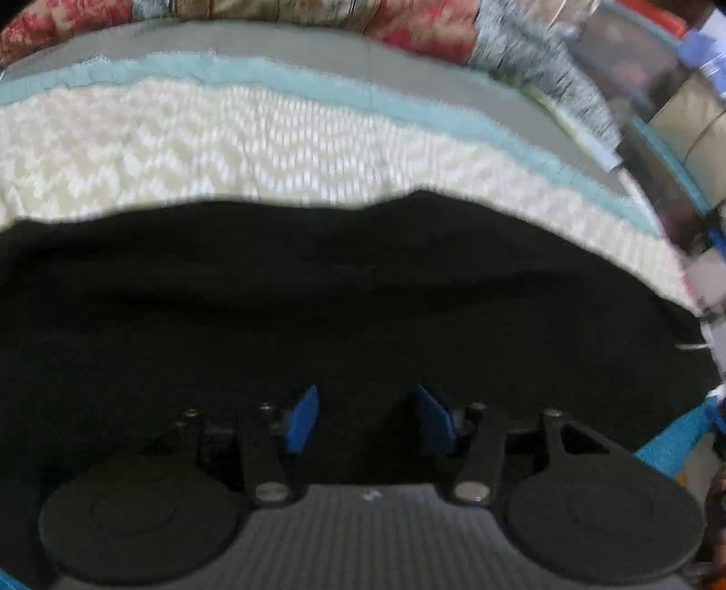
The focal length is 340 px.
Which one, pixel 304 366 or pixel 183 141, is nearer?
pixel 304 366

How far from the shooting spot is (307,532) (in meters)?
0.048

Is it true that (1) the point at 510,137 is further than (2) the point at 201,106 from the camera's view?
Yes

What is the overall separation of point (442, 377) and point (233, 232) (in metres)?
0.131

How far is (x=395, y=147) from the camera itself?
27.9cm

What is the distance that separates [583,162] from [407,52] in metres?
0.373

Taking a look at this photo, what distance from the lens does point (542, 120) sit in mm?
515

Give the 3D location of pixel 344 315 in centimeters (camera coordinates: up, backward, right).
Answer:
(-0.1, -16.3, -1.3)

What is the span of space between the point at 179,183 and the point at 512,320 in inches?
8.81

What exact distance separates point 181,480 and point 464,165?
329 mm

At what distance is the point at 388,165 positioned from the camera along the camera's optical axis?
10.22 inches

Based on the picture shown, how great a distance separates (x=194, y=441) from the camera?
0.240 feet

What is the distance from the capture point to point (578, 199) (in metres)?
0.365

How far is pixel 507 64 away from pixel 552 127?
0.170m

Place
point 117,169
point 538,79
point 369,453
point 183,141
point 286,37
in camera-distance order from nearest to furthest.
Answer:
point 369,453 → point 117,169 → point 183,141 → point 286,37 → point 538,79

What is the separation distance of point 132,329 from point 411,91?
41.5cm

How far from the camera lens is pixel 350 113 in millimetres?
293

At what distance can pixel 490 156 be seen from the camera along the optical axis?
33.2 cm

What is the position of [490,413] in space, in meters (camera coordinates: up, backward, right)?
(-0.030, -0.094, 0.035)

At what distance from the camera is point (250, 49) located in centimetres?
31.2

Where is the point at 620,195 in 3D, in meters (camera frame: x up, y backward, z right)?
(0.223, -0.483, 0.469)

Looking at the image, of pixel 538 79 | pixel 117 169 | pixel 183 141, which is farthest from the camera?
pixel 538 79

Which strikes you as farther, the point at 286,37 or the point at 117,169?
the point at 286,37
